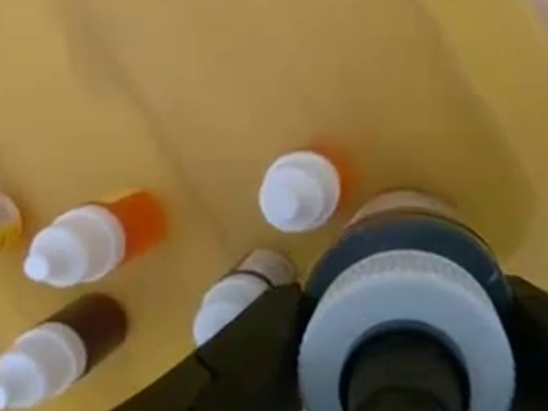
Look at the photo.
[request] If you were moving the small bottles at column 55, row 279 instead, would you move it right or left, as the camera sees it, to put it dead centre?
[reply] right
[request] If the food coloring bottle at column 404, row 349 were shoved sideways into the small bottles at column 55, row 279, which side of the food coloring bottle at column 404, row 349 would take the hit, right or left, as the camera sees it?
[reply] left
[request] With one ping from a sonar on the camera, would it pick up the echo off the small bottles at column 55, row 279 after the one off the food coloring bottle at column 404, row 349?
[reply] yes
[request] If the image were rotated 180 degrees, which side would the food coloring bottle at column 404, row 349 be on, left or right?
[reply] left
